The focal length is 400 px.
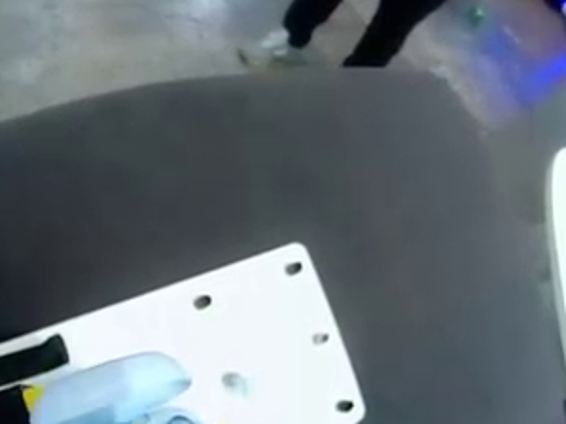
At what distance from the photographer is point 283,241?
0.33m

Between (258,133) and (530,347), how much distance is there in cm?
41.8

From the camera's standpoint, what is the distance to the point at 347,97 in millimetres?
435

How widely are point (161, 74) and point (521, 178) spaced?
169.4 centimetres

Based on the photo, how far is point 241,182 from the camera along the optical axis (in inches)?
13.31

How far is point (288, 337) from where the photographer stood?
29.5 centimetres

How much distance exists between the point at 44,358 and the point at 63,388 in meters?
0.16

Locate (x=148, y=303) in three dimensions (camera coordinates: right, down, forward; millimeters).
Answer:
(-94, 64, 265)

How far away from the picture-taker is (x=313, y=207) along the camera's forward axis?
1.173ft

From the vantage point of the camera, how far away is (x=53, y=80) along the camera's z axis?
1.08m

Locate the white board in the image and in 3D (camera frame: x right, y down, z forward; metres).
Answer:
[258, 322], at (-0.017, 0.082, 0.291)

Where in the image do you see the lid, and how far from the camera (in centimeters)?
(97, 396), 8.6 centimeters

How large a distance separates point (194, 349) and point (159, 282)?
5.5 centimetres

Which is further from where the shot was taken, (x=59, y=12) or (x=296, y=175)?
(x=59, y=12)

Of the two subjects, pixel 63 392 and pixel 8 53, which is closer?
pixel 63 392

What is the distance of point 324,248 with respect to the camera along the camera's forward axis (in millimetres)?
346

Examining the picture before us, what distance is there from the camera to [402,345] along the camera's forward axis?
13.51 inches

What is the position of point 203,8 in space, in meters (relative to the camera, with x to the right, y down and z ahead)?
(-0.265, -0.819, 1.428)

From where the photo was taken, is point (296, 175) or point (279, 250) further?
point (296, 175)
